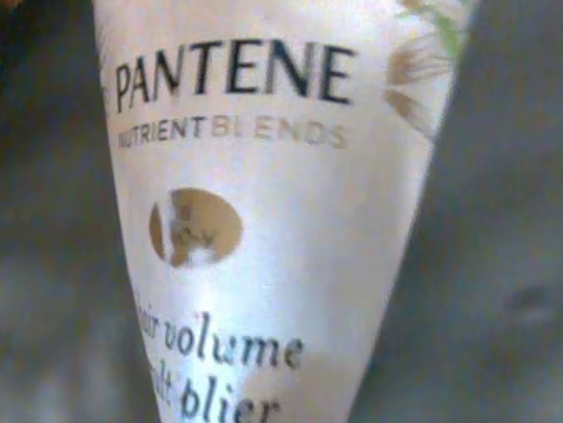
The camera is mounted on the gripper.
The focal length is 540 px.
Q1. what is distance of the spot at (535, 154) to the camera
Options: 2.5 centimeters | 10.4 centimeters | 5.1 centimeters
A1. 10.4 centimeters

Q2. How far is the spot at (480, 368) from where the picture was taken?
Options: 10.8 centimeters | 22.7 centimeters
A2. 10.8 centimeters

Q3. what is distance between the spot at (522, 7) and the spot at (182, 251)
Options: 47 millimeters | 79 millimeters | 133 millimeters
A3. 79 millimeters

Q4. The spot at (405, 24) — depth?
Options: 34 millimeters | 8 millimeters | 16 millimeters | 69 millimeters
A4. 69 millimeters

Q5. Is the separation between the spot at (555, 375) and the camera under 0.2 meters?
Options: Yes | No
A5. Yes

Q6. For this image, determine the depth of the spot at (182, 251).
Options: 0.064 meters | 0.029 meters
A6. 0.064 meters

